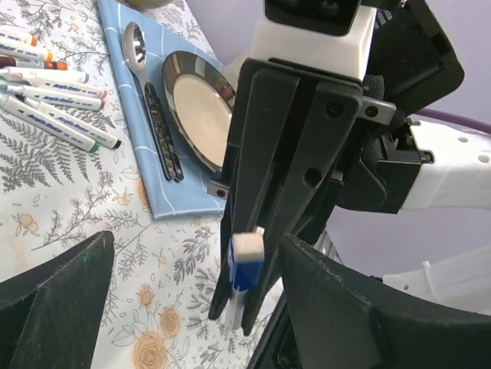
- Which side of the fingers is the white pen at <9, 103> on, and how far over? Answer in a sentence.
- To be in line with the white pen at <9, 103>, the fingertips should slide 162 mm left.
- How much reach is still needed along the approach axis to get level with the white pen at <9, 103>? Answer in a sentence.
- The approach-axis offset between the TCP and the white pen at <9, 103> is 175 mm.
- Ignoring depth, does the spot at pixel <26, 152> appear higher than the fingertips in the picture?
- Yes.
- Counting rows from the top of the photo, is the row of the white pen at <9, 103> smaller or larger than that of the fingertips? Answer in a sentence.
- The row number is smaller for the white pen at <9, 103>.
